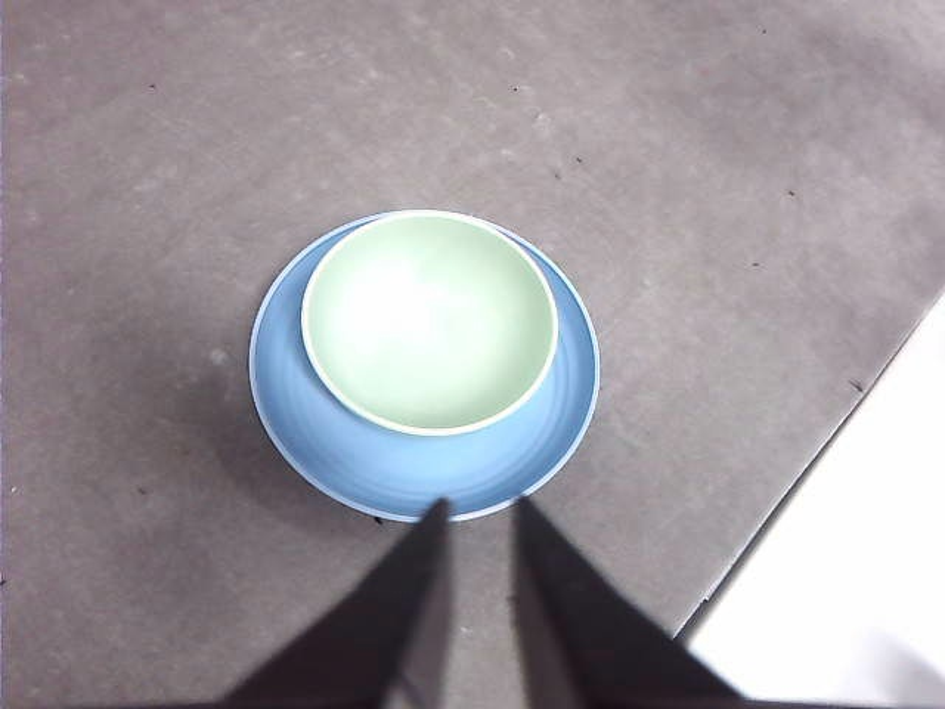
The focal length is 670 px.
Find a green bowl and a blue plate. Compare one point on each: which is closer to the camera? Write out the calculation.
Green bowl: pixel (431, 316), depth: about 41.5 cm
Blue plate: pixel (389, 473), depth: about 36.7 cm
Compare the depths: 36.7 < 41.5
Answer: blue plate
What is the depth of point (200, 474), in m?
0.364
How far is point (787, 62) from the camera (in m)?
0.590
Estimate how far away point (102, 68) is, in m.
0.484
